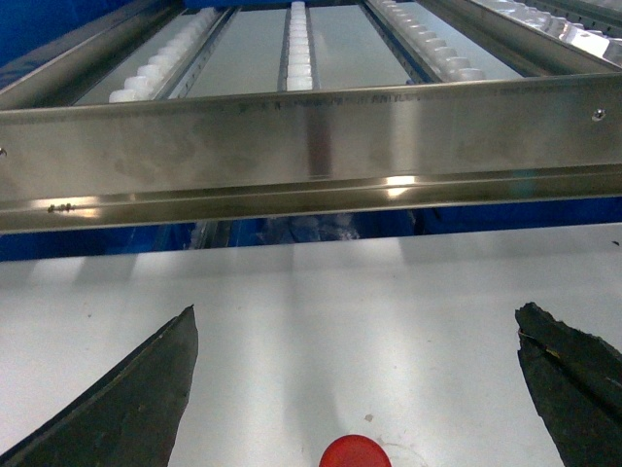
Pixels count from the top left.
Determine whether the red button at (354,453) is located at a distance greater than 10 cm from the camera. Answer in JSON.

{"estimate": true}

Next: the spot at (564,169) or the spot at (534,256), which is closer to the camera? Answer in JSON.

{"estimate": "spot at (564,169)"}

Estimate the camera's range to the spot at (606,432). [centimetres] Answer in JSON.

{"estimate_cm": 7.3}

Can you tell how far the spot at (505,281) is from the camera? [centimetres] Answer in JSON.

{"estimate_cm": 36.1}

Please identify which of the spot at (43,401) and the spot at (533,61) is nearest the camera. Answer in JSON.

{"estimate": "spot at (43,401)"}

